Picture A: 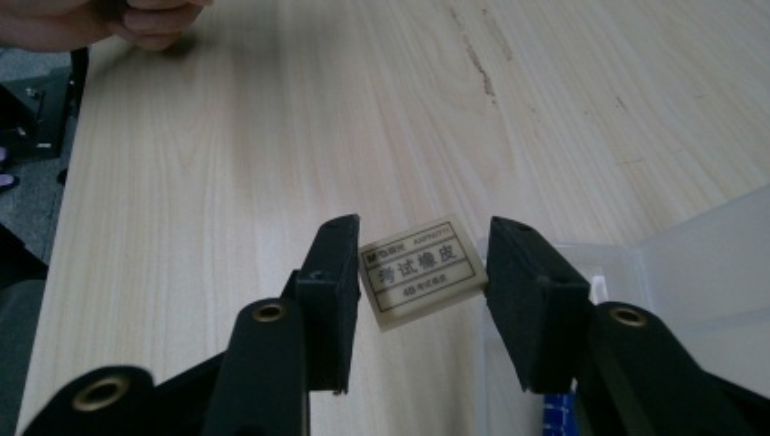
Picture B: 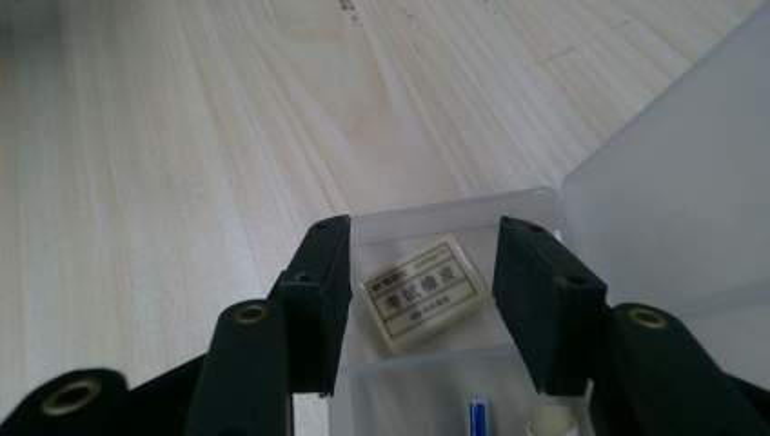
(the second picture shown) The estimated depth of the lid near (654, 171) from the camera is 3 in.
